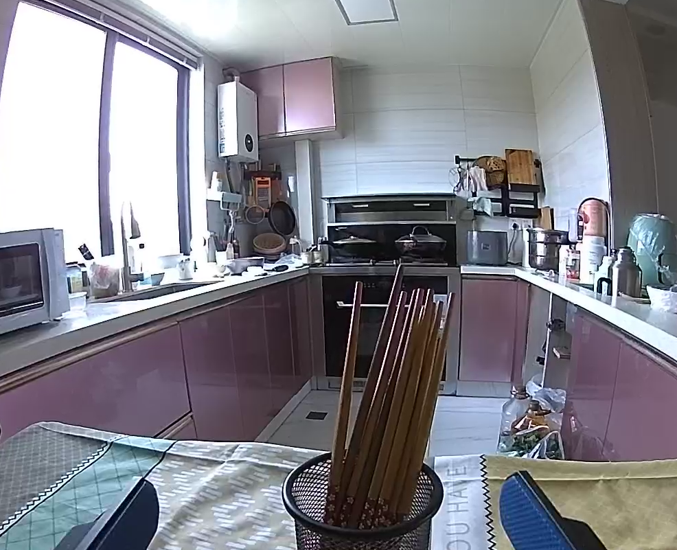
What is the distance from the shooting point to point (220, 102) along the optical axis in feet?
8.358

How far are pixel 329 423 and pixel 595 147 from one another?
6.348ft

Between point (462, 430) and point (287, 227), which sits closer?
point (462, 430)

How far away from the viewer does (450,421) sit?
2.082 meters

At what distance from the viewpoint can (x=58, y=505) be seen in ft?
0.986

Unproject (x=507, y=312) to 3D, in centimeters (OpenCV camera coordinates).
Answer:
(98.2, 18.9, 232.3)

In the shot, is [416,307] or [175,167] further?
[175,167]

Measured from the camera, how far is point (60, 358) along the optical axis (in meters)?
0.757

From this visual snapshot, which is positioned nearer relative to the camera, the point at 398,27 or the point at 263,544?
the point at 263,544

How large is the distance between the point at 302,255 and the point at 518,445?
193.6 centimetres

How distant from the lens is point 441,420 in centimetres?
210.5

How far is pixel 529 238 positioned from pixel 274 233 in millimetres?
1722

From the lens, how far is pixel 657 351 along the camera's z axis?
0.664m

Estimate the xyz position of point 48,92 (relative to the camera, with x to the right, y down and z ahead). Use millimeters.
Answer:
(-1198, -862, 1373)

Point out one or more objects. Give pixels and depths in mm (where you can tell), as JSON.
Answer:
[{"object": "large window", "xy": [84, 128]}, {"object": "microwave", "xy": [7, 283], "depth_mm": 794}]

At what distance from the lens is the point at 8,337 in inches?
30.35

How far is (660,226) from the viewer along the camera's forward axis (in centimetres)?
129.5

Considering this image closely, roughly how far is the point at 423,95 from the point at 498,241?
122.8 cm
